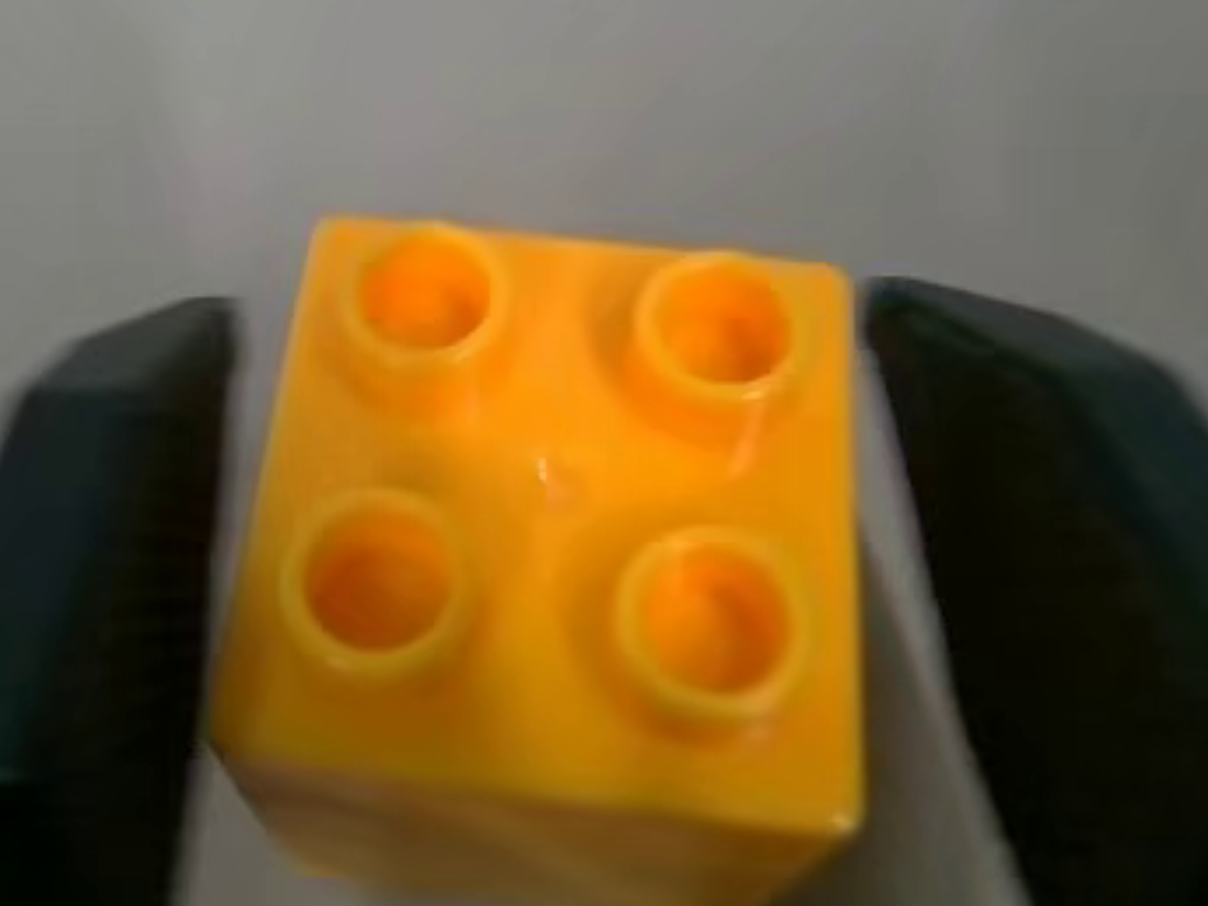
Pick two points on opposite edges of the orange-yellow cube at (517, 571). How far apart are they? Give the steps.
Physical size: about 3.5 cm
Edge pixels: (251, 545), (857, 606)
Size in the image = sqrt((857 - 251)^2 + (606 - 545)^2) = 609 px
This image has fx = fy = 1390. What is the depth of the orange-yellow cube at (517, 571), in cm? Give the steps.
Distance from the camera = focal length * physical size / size in the image = 1390 * 3.5 / 609 = 8.0 cm
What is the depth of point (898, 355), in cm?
9.8
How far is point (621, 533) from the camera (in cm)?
8.1
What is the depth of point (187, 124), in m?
0.142
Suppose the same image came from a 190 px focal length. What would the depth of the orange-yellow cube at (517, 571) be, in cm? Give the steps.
Distance from the camera = focal length * physical size / size in the image = 190 * 3.5 / 609 = 1.1 cm
